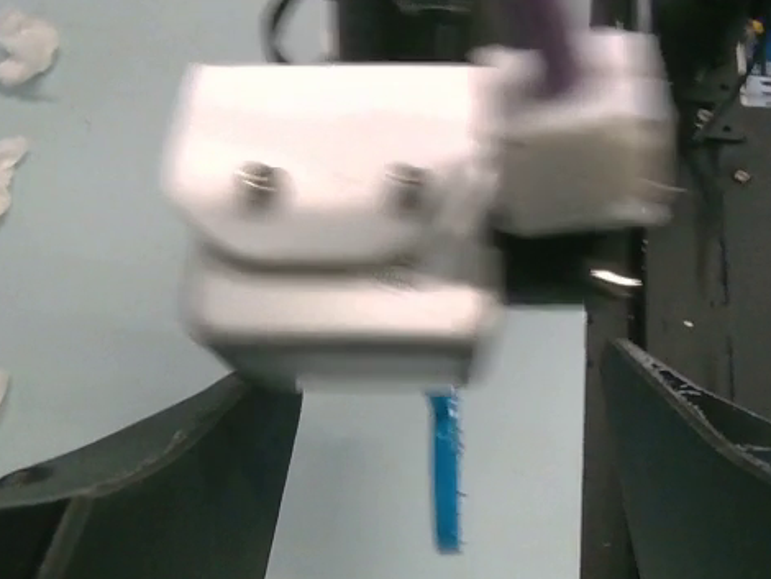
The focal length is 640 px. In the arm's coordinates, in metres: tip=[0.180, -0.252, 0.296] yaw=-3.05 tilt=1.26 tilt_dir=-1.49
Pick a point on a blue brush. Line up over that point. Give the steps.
Blue brush: at (442, 458)
Going straight down, the gripper lands at: (448, 346)
Error right in the picture ~ -0.002 m
Error up in the picture ~ -0.018 m
Picture right, in the arm's axes = (cos(yaw), sin(yaw)) = (cos(-3.05), sin(-3.05)) = (-0.996, -0.091)
Picture up, in the arm's axes = (-sin(yaw), cos(yaw)) = (0.091, -0.996)
Move = error right * picture right + error up * picture up = -0.002 * (-0.996, -0.091) + (-0.018) * (0.091, -0.996) = (0.000, 0.018) m
New position = tip + move = (0.180, -0.252) + (0.000, 0.018) = (0.180, -0.234) m
Length of the move = sqrt(0.000**2 + 0.018**2) = 0.018 m
Lined up already (within 0.02 m)? 0.018 < 0.02, so yes
